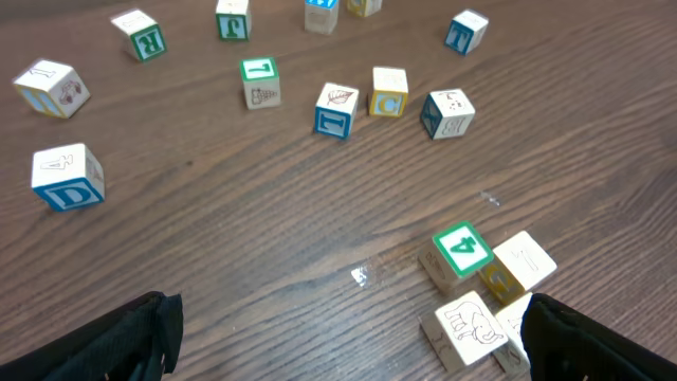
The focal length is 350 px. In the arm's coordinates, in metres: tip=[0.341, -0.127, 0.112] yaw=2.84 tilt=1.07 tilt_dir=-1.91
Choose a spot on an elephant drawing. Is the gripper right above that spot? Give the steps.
Elephant drawing: at (471, 326)
Going straight down, the gripper lands at: (320, 373)
Error right in the image ≈ 0.080 m
Error up in the image ≈ 0.021 m
Image right, in the arm's axes = (cos(yaw), sin(yaw)) = (cos(2.84), sin(2.84)) = (-0.955, 0.297)
Image up, in the arm's axes = (-sin(yaw), cos(yaw)) = (-0.297, -0.955)
Move = error right · image right + error up · image up = 0.080 · (-0.955, 0.297) + 0.021 · (-0.297, -0.955) = (-0.083, 0.004) m
New position = tip + move = (0.341, -0.127) + (-0.083, 0.004) = (0.258, -0.123) m
Distance to move = √((-0.083)² + 0.004²) = 0.083 m
Lined up (within 0.02 m)? 0.083 ≥ 0.02, so no
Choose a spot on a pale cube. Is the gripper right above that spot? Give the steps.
Pale cube: at (67, 181)
Going straight down, the gripper lands at: (320, 373)
Error right in the image ≈ -0.166 m
Error up in the image ≈ 0.100 m
Image right, in the arm's axes = (cos(yaw), sin(yaw)) = (cos(2.84), sin(2.84)) = (-0.955, 0.297)
Image up, in the arm's axes = (-sin(yaw), cos(yaw)) = (-0.297, -0.955)
Move = error right · image right + error up · image up = -0.166 · (-0.955, 0.297) + 0.100 · (-0.297, -0.955) = (0.129, -0.145) m
New position = tip + move = (0.341, -0.127) + (0.129, -0.145) = (0.470, -0.272) m
Distance to move = √(0.129² + (-0.145)²) = 0.194 m
Lined up (within 0.02 m)? 0.194 ≥ 0.02, so no
